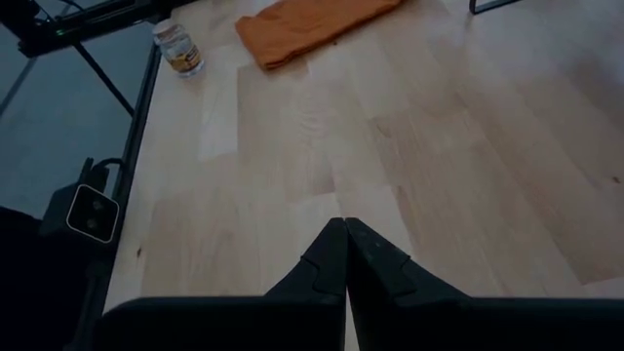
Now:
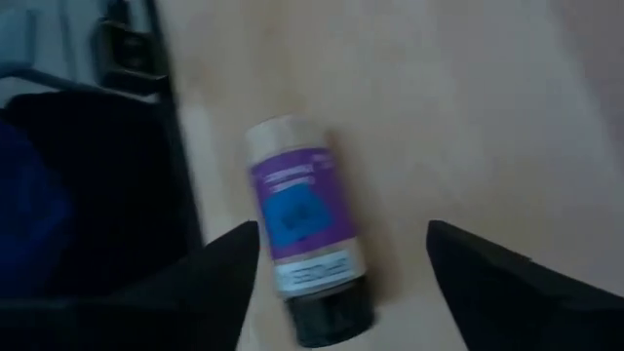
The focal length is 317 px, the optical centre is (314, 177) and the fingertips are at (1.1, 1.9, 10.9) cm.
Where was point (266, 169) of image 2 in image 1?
out of view
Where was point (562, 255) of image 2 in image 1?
out of view
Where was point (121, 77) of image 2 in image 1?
[69, 235]
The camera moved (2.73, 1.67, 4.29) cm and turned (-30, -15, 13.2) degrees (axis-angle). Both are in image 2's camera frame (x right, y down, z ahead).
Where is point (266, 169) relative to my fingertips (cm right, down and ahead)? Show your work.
In image 1: out of view, so can't triangulate
Depth by eye ≈ 16.1 cm
Right of the camera = (x - centre x) × depth / focal length = (266 - 314) × 16.1 / 317 = -2.4 cm
Down from the camera = (y - centre y) × depth / focal length = (169 - 177) × 16.1 / 317 = -0.4 cm
Offset = (right, down, depth) - fingertips = (-2.4, -0.4, 16.1) - (1.1, 1.9, 10.9) = (-3.5, -2.3, 5.2) cm
Between the fingers? no
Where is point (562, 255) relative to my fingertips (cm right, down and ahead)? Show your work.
In image 1: out of view, so can't triangulate
Depth by eye ≈ 13.5 cm
Right of the camera ≈ 10.7 cm
Down from the camera ≈ 3.4 cm
Offset = (right, down, depth) - fingertips = (10.7, 3.4, 13.5) - (1.1, 1.9, 10.9) = (9.6, 1.5, 2.6) cm
Between the fingers? no
